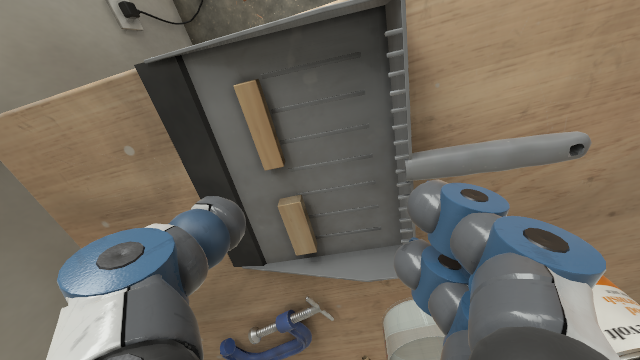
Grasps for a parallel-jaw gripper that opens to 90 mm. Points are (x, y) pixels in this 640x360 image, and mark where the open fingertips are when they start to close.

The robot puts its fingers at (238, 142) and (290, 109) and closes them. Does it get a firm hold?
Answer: Yes

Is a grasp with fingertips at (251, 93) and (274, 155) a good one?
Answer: No

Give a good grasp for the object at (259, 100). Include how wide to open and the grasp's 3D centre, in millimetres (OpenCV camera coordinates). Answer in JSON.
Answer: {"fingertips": [[241, 131], [285, 120]], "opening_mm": 43, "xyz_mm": [-52, -50, 232]}

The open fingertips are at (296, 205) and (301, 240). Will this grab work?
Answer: No

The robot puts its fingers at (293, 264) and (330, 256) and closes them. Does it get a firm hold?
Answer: No

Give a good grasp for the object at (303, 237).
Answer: [[279, 227], [320, 220]]

